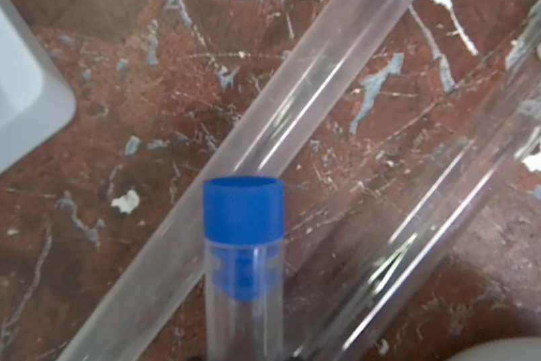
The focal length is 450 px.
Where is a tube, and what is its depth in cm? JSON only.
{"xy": [389, 268], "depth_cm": 11.4}
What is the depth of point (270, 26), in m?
0.110
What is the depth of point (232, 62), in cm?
11.0
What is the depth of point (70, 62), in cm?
10.7
